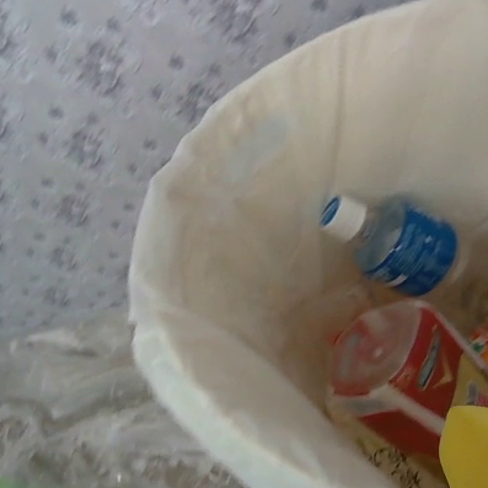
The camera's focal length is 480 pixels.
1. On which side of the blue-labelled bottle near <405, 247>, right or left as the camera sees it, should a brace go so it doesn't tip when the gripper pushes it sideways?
Right.
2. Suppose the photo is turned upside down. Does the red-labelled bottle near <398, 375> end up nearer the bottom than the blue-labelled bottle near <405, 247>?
No.
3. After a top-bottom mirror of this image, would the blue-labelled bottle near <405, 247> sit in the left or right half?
Right.
